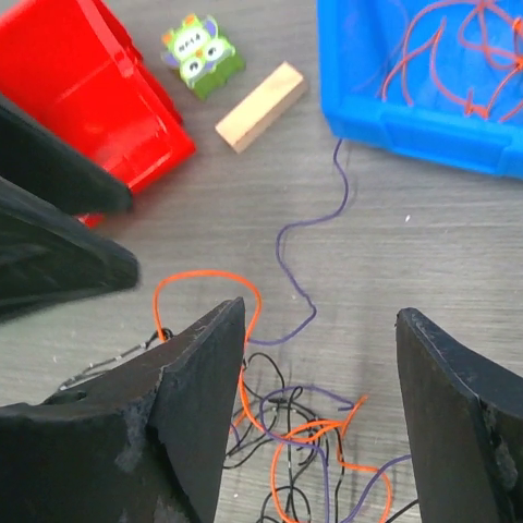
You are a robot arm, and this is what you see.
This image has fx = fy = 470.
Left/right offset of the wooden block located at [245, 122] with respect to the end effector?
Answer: left by 2.3 inches
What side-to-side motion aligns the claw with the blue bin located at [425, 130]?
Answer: right by 2.3 inches
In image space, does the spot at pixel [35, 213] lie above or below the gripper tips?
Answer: above
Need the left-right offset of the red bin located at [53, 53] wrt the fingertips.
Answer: left by 9.2 inches
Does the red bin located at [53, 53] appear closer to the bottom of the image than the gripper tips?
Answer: no
